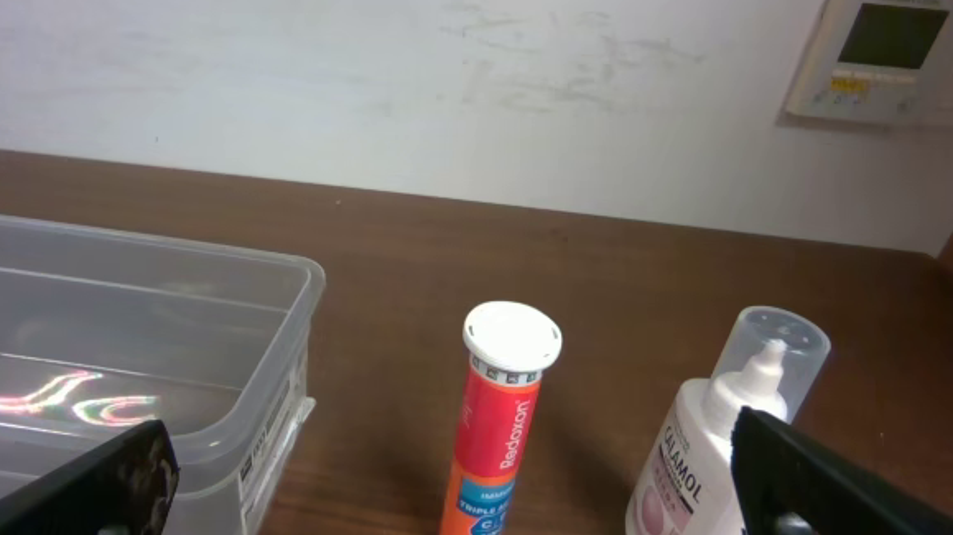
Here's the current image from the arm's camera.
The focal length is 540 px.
How far is the container located at (91, 330) from the end of the gripper fingers? (in centimetres) approx 30.6cm
In this picture, how far from the camera is the white bottle? (in centimetres) The camera is 21.9cm from the white bottle.
How far laterally do the gripper fingers have to travel to be aligned with the white bottle? (in centimetres) Looks like 10.4cm right.
